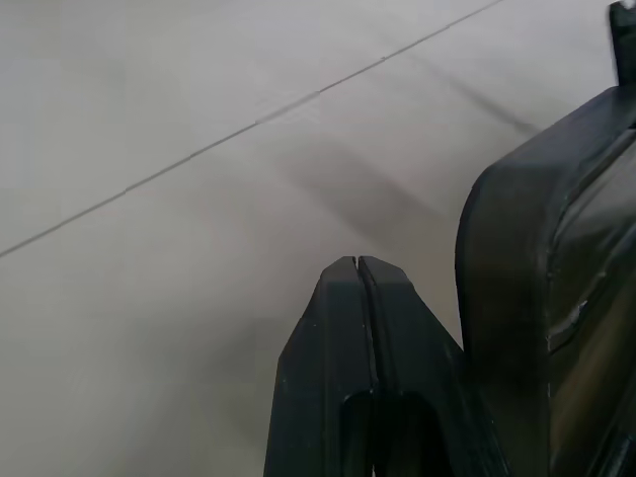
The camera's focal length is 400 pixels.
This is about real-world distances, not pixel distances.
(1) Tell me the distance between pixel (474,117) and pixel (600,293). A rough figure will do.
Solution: approximately 12 centimeters
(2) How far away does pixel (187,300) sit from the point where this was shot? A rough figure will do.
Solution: approximately 12 centimeters
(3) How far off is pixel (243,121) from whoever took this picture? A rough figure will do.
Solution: approximately 17 centimeters
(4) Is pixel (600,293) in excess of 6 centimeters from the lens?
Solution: yes
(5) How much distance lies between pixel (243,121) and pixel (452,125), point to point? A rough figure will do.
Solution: approximately 10 centimeters
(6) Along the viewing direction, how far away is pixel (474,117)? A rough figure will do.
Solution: approximately 20 centimeters
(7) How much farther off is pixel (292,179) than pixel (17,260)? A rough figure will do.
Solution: approximately 4 centimeters
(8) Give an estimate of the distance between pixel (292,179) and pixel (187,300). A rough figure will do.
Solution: approximately 6 centimeters
